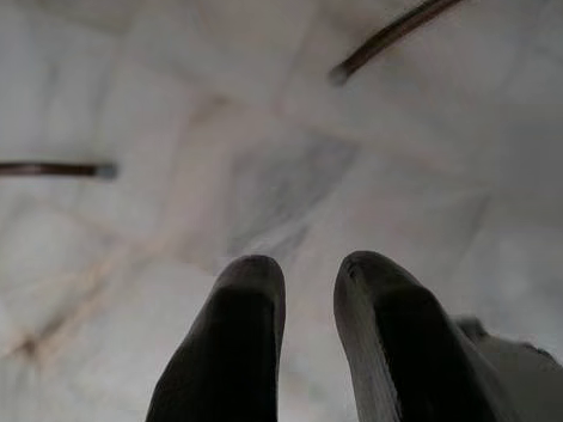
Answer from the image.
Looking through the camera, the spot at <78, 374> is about 74.5 centimeters away.
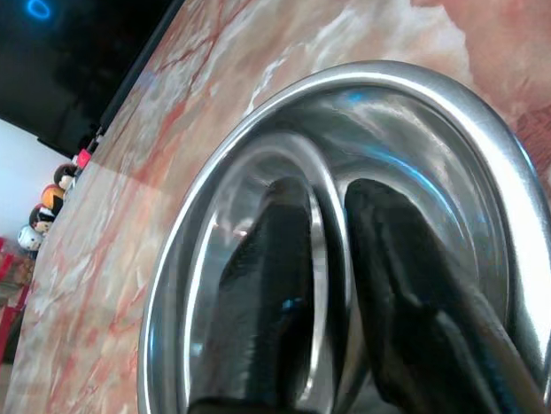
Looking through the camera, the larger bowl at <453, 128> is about 10.0 centimeters away.
